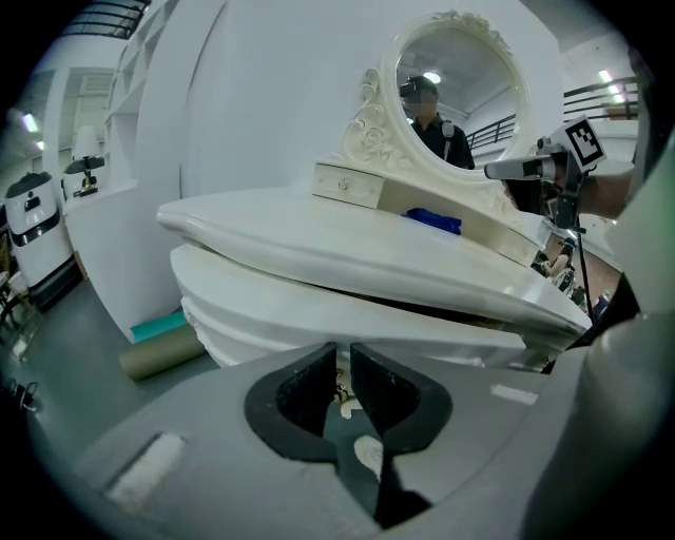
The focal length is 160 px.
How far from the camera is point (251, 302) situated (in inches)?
4.34

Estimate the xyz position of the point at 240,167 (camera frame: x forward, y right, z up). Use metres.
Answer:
(0.513, -0.391, 0.389)

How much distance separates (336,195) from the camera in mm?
366

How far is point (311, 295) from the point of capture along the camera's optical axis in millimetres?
122

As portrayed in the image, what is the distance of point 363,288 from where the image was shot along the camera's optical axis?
121 mm

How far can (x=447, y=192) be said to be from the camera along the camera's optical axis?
402mm

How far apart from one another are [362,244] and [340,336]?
8.3 cm

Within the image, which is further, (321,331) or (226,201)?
(226,201)

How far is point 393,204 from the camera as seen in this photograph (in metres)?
0.439

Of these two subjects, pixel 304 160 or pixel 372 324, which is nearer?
pixel 372 324

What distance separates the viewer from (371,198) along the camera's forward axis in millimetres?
365

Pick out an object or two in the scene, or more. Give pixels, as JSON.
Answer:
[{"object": "small knob", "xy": [338, 394]}]

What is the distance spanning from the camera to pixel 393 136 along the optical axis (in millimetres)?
368

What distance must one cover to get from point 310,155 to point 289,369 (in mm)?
569

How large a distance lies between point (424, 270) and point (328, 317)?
0.085 meters

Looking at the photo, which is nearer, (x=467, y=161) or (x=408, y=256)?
(x=408, y=256)

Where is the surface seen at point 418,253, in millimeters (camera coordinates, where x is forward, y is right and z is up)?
(152, 80, 12)

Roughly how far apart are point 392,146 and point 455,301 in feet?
1.514
